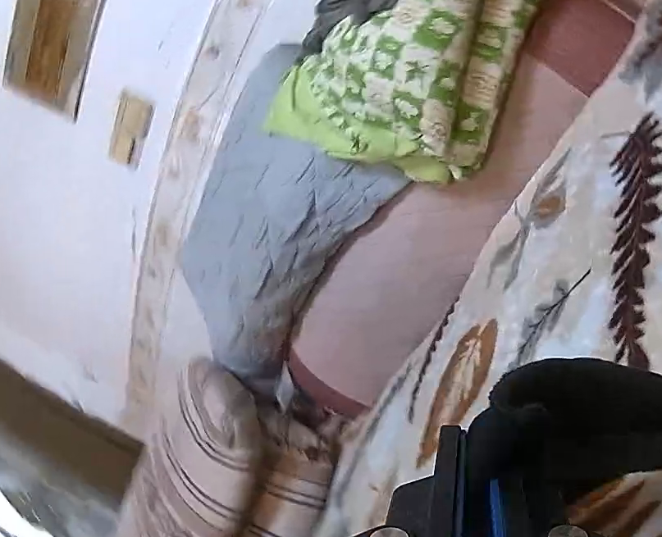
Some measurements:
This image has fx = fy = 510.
What distance is pixel x=99, y=459 from the camera at (mm)? Answer in JSON. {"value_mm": 1503}
At what distance from the camera does pixel x=458, y=489 appear (mm)? Answer in JSON. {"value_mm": 91}
In the actual world, pixel x=274, y=138 is how far from pixel x=99, y=459 (mm)? Answer in JSON. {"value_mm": 1314}
Pixel x=274, y=138 is how far from the camera (mm)? Answer in JSON. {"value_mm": 750}
